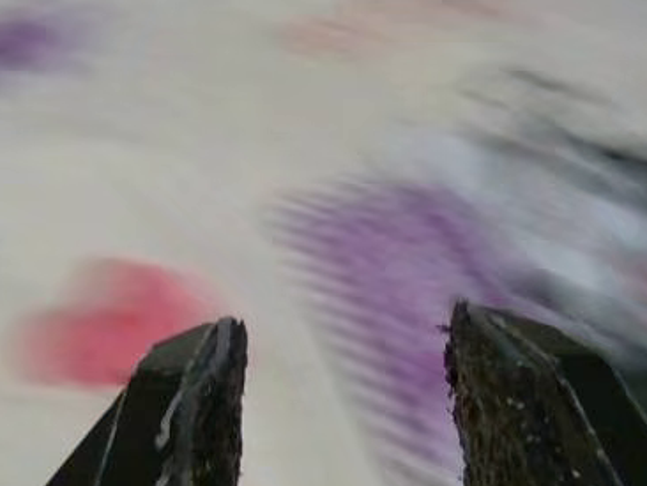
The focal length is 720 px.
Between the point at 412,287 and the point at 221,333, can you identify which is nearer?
the point at 221,333

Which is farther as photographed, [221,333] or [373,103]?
[373,103]

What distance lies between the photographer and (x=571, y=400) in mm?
74

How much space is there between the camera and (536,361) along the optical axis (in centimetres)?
8.1

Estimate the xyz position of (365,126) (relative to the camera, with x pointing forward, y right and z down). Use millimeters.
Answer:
(370, 20, -58)

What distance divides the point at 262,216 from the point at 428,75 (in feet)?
0.501

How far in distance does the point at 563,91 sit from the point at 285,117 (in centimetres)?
14.7

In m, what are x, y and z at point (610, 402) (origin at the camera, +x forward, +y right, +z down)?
(0.073, 0.028, 0.016)

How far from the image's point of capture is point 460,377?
0.112 meters

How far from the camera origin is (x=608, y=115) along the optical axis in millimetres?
372

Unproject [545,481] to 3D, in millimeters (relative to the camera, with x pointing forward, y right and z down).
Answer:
(72, 22, 23)

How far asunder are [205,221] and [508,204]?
0.434ft

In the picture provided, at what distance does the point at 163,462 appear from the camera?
2.71 inches

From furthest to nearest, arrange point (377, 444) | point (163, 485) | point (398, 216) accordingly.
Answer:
point (398, 216)
point (377, 444)
point (163, 485)

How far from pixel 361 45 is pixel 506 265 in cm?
21.2

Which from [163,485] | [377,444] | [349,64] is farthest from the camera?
[349,64]

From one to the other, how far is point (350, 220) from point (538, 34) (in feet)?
0.693

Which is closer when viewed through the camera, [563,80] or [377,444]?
[377,444]

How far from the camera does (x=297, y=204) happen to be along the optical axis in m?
0.325

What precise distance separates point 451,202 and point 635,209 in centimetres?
7.8

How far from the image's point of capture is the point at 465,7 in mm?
498

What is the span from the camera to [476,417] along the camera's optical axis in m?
0.101

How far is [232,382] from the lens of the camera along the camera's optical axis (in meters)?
0.099
